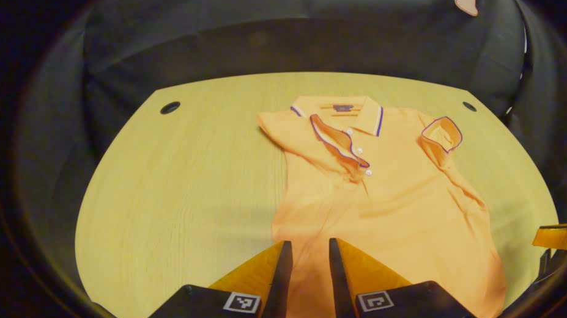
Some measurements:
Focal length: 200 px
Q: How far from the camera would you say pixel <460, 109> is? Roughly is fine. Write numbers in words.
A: fifteen inches
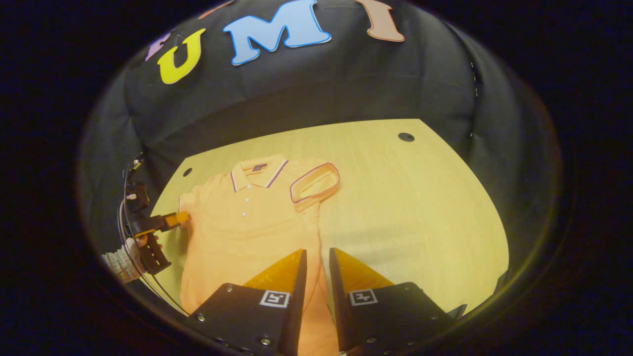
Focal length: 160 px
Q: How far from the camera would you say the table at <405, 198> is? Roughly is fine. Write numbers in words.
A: eleven inches
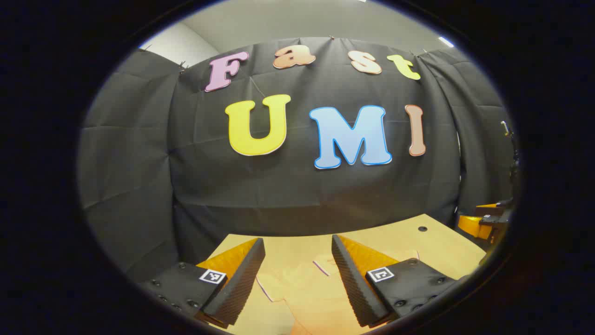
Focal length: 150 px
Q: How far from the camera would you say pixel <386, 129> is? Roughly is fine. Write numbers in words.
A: twenty-eight inches
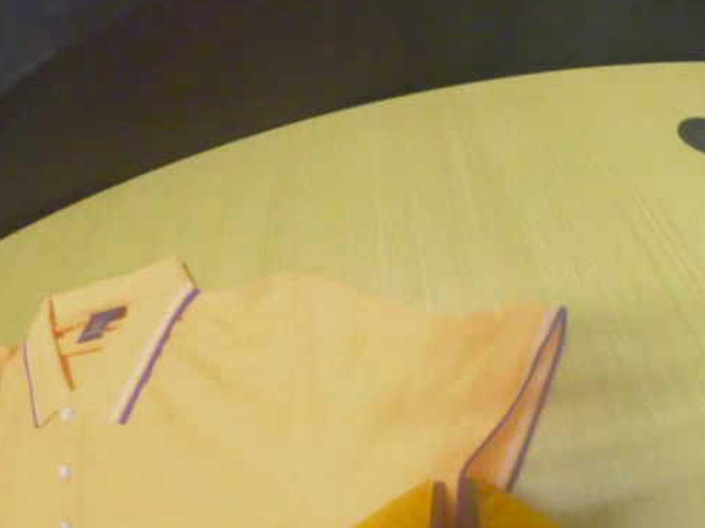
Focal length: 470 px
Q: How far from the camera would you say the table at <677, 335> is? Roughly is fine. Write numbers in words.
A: six inches
